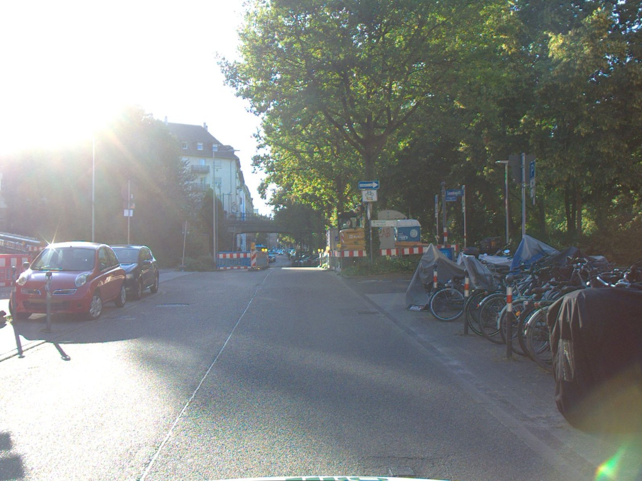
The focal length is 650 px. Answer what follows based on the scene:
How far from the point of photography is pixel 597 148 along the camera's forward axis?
27.9 metres

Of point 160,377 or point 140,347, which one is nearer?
point 160,377

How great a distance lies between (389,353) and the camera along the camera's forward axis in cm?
883

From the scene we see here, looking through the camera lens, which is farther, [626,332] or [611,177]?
[611,177]

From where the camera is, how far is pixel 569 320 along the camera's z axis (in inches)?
215

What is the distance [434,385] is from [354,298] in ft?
34.1

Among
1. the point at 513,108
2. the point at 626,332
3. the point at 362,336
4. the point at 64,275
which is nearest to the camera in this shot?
the point at 626,332

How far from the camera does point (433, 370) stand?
25.5ft

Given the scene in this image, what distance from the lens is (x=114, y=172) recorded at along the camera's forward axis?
4214 centimetres

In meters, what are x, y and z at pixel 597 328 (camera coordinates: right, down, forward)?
(2.19, 0.67, 5.20)

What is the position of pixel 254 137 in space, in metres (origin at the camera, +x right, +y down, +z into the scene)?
(-4.08, -5.96, 39.30)

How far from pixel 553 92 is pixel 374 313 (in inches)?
752

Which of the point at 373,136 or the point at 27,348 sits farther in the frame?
the point at 373,136

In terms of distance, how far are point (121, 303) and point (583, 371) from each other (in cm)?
1245

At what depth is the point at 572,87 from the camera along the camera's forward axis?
28886 mm

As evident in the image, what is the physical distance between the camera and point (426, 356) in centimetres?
873

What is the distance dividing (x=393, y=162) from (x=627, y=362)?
107 feet

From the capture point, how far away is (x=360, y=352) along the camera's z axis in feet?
29.4

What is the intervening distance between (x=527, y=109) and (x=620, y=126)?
15.1ft

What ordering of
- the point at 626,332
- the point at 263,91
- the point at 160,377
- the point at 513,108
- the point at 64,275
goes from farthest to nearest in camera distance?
the point at 513,108, the point at 263,91, the point at 64,275, the point at 160,377, the point at 626,332

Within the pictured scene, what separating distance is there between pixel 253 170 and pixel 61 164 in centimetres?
1175

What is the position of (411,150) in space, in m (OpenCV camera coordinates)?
(6.46, -6.16, 46.69)

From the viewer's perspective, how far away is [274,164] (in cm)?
4129
